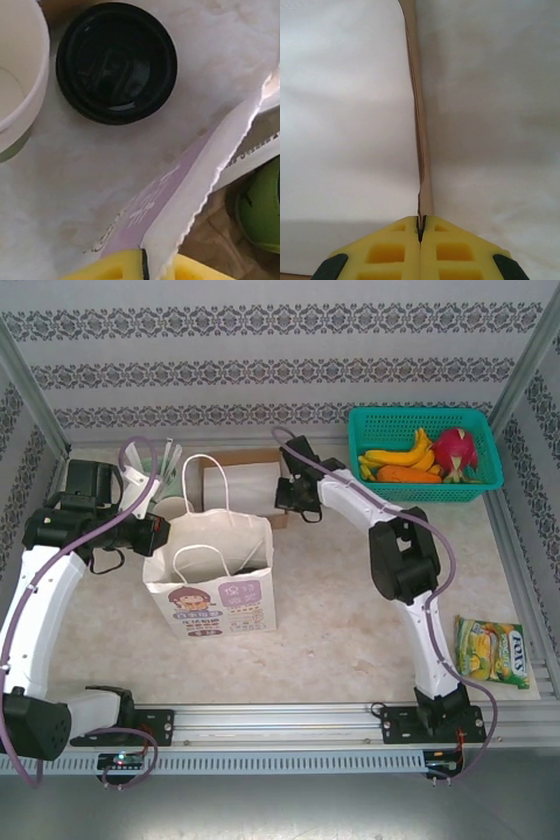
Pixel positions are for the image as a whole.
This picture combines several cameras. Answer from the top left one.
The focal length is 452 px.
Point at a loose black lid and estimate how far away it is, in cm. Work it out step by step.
Position in the image: (116, 61)
Opposite edges: (116, 2), (116, 125)
Span in pixels = 125 - 2 = 123 px
Physical span ≈ 9.2 cm
Distance = focal length · physical span / span in pixels = 452 · 9.2 / 123 = 33.8 cm
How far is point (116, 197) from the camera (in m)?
0.342
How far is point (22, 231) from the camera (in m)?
0.324
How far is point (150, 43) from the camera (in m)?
0.345
